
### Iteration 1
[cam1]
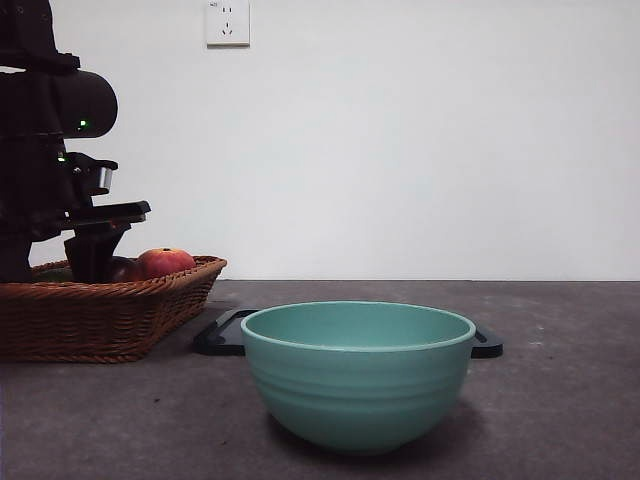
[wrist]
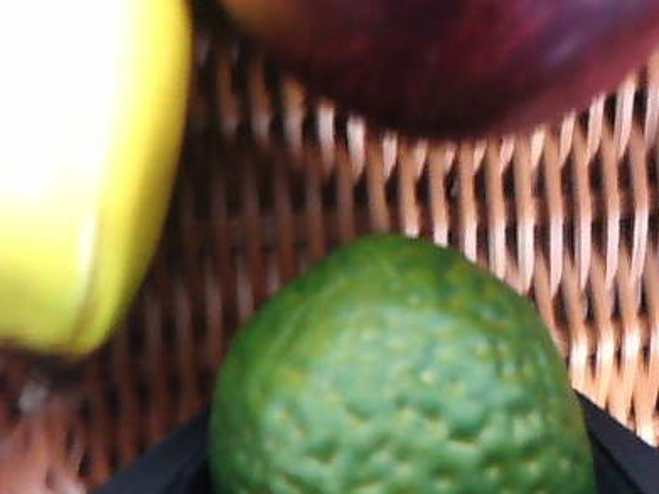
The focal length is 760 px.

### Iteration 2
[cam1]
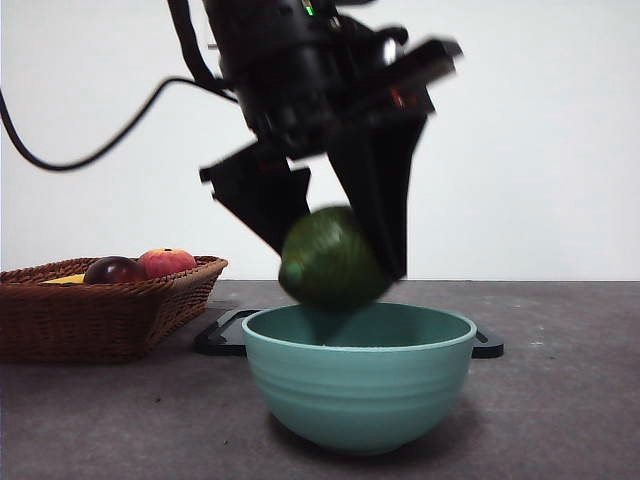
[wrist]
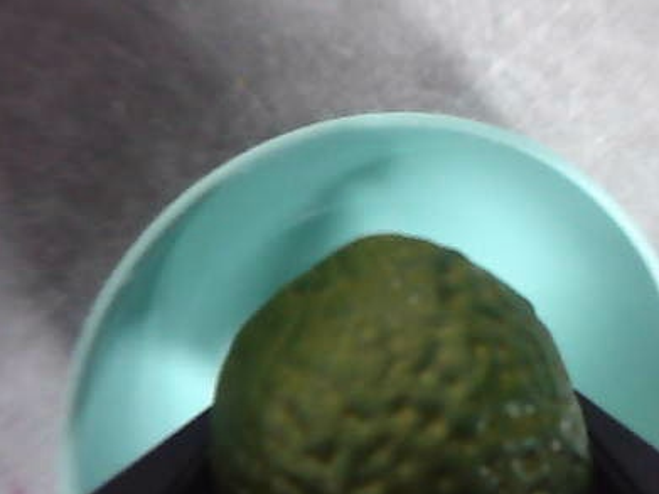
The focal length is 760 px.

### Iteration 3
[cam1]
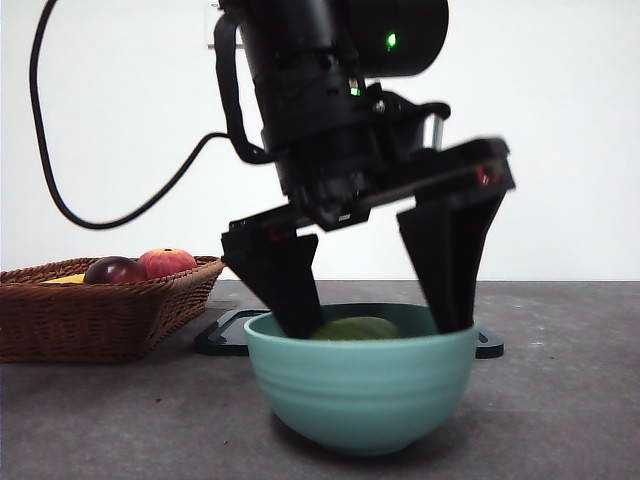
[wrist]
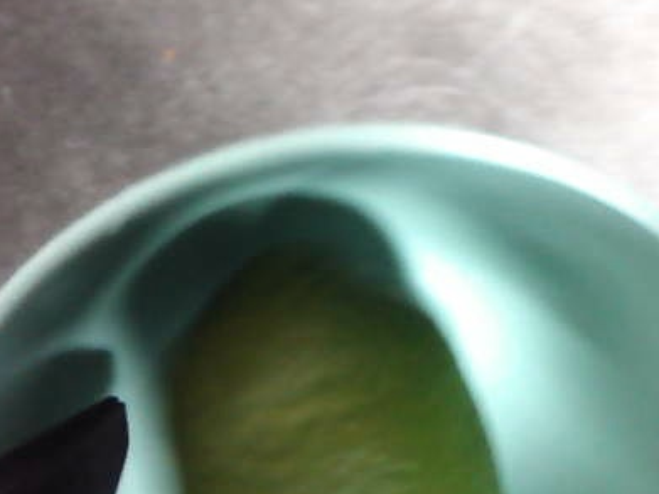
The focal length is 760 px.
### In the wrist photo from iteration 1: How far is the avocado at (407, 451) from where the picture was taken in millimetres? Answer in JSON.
{"answer_mm": 82}

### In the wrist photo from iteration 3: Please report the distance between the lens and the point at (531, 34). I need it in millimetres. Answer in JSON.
{"answer_mm": 149}

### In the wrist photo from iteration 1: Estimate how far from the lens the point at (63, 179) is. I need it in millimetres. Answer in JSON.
{"answer_mm": 100}

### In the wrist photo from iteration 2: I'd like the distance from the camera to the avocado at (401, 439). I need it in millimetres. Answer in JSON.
{"answer_mm": 81}

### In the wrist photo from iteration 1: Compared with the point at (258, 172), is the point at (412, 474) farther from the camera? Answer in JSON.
{"answer": false}

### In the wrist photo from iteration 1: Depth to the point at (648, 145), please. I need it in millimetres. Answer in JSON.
{"answer_mm": 133}

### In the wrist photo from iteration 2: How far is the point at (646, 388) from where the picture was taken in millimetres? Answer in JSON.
{"answer_mm": 159}

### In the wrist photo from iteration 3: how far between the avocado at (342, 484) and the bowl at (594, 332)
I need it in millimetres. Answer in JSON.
{"answer_mm": 61}

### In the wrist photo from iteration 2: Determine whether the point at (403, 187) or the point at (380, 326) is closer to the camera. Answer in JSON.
{"answer": "point at (380, 326)"}

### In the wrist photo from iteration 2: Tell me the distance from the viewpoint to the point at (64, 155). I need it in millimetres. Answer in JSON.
{"answer_mm": 187}

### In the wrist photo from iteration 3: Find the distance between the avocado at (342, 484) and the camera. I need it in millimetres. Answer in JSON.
{"answer_mm": 111}

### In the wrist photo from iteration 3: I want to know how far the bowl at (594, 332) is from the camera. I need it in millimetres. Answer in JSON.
{"answer_mm": 144}

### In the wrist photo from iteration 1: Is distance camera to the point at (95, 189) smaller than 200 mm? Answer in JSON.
{"answer": true}

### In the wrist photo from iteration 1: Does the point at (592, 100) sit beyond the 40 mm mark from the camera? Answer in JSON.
{"answer": true}

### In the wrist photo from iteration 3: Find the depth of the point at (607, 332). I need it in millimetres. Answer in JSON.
{"answer_mm": 141}

